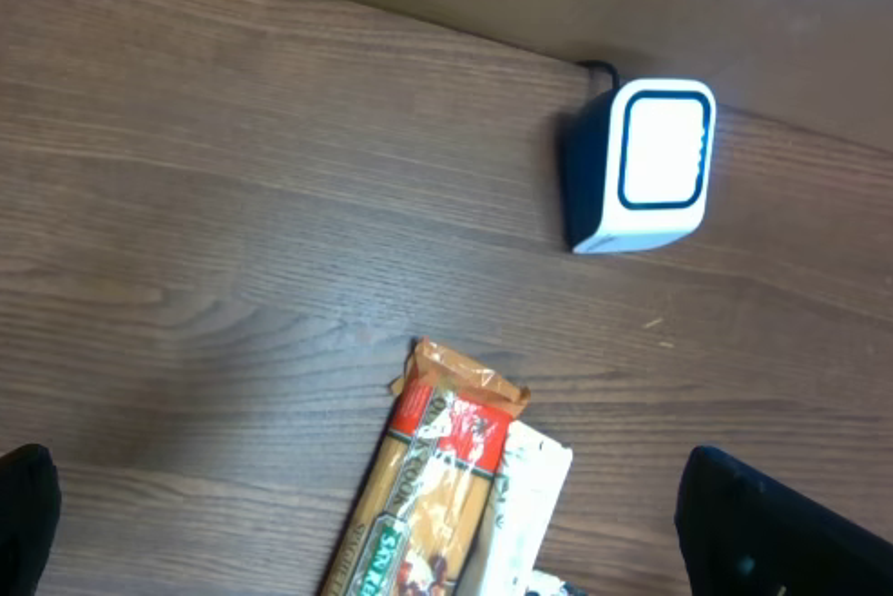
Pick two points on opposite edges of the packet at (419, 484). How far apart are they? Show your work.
Physical size ≈ 8.2 cm
Endpoints: (373, 466), (482, 509)
Size in pixels = √((482 − 373)² + (509 − 466)²) = 117 px
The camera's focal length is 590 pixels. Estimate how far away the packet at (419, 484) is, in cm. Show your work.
Depth = focal length × physical size ÷ size in pixels = 590 × 8.2 ÷ 117 = 41.4 cm
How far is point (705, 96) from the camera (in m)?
0.427
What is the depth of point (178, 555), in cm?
39.8
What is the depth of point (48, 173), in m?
0.412
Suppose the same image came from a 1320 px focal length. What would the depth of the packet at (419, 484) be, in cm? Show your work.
Depth = focal length × physical size ÷ size in pixels = 1320 × 8.2 ÷ 117 = 92.5 cm
